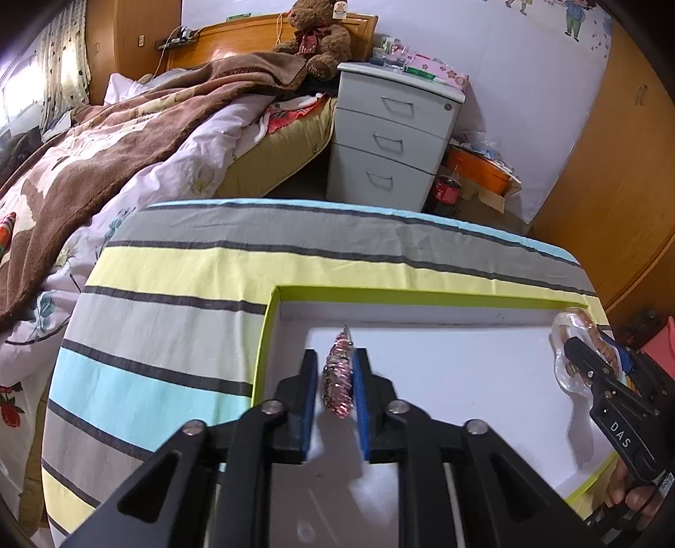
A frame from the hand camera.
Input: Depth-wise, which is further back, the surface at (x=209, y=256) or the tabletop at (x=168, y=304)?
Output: The surface at (x=209, y=256).
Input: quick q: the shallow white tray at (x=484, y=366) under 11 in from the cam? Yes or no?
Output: Yes.
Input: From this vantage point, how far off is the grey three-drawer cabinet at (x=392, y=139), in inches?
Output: 29 in.
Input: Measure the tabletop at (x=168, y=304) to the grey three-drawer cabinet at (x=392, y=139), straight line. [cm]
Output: 82 cm.
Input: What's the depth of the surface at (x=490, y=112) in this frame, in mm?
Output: 800 mm.
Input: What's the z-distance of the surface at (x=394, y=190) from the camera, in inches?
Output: 35 in.
